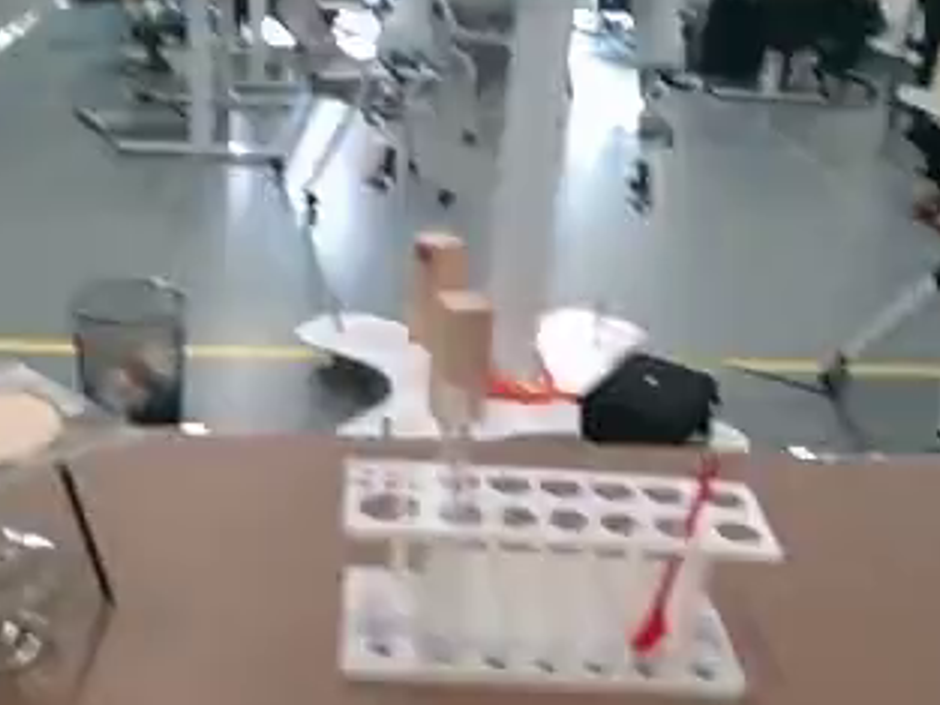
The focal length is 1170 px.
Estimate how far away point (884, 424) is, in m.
2.77
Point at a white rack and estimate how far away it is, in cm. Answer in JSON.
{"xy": [515, 583], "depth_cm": 61.4}
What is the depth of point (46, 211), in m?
3.87
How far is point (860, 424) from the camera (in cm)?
276.5
